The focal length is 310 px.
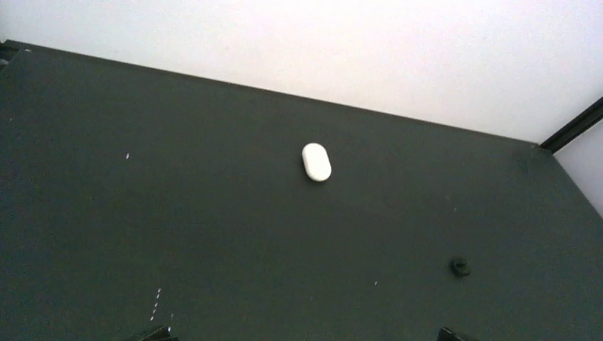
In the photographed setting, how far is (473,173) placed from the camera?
0.61 meters

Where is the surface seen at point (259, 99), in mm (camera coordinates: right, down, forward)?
(-78, -130, 549)

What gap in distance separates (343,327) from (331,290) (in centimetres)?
4.3

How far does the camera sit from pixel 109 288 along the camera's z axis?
30.3 cm

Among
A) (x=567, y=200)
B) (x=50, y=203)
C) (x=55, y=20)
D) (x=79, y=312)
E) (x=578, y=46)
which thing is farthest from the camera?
(x=567, y=200)

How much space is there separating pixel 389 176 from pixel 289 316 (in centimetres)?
29.1

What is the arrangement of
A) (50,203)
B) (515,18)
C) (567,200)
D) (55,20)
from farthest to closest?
(567,200) > (515,18) > (55,20) > (50,203)

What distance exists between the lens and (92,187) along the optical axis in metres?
0.36

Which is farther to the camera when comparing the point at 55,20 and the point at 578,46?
the point at 578,46

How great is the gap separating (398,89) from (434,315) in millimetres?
420

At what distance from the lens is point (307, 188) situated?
1.499 feet

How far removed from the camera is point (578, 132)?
0.74 meters

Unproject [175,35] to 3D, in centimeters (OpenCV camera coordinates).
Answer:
(-20.8, -22.2, 49.5)

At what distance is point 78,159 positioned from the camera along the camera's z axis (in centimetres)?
37.7

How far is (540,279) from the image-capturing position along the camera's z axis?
48.7cm

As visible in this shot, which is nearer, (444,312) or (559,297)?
(444,312)

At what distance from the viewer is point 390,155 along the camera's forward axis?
56.4 centimetres

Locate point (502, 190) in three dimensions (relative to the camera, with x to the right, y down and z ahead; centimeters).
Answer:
(38.9, 3.5, 60.2)

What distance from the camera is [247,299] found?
0.34 metres

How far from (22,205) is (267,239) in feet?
0.87

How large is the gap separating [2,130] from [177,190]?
0.719 ft

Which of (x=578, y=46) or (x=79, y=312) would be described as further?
(x=578, y=46)

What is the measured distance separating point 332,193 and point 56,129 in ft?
1.24
